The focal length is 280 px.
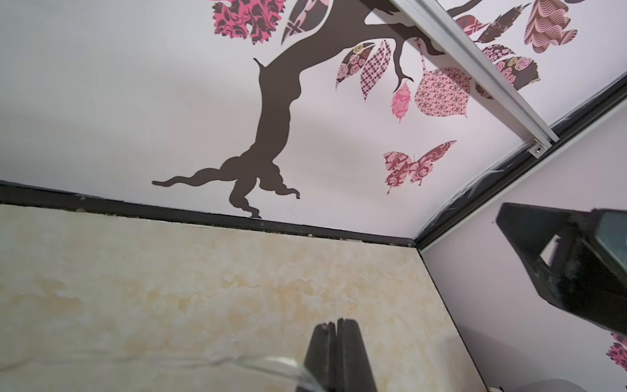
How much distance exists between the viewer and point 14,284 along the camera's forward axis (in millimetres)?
310

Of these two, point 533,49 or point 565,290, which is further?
point 533,49

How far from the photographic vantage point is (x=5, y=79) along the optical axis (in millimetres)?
293

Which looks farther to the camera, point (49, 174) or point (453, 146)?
point (453, 146)

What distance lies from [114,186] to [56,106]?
0.414ft

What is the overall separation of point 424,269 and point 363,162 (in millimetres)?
400

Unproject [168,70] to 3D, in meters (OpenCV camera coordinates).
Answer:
(-0.165, -0.136, 0.329)

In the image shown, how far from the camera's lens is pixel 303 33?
339 millimetres

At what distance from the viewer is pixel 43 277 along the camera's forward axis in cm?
32.5

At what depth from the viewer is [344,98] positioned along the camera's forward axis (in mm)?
434

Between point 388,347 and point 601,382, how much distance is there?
0.433 meters

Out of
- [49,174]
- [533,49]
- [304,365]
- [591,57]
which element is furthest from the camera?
[591,57]

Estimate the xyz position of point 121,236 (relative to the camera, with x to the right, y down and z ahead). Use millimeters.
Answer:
(-250, 49, 392)

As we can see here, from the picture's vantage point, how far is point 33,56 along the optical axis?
0.285m

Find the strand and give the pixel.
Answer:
[273,365]

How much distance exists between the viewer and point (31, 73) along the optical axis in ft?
0.967

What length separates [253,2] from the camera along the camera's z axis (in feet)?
0.980

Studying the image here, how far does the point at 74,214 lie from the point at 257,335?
27.8 cm
